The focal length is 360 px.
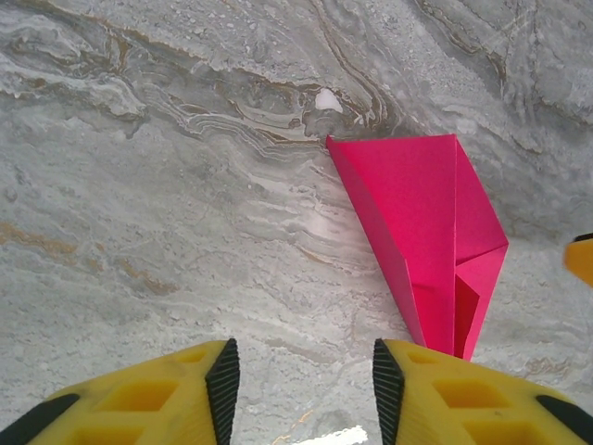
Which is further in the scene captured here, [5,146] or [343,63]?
[343,63]

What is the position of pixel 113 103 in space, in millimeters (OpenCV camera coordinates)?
(-106, -68, 204)

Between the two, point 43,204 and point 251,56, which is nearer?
point 43,204

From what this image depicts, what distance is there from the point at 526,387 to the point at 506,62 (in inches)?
14.89

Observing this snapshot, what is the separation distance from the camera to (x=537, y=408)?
5.8 cm

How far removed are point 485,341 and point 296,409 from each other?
0.512 ft

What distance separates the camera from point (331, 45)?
0.272 meters

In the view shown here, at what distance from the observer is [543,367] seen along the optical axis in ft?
0.950

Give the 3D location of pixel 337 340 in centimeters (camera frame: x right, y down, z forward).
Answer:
(2.3, 7.3, 22.7)

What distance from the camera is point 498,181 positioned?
31.3cm

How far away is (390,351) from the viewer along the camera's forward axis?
80 mm

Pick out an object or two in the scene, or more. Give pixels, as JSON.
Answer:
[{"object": "plane", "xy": [431, 232]}]

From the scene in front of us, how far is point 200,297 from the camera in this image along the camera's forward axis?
20.1 cm

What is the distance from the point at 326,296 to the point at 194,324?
0.082 meters

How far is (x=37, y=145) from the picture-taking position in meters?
0.186

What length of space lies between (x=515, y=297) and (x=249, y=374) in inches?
8.82

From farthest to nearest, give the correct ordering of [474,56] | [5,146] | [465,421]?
[474,56] → [5,146] → [465,421]

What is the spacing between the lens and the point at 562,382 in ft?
0.966
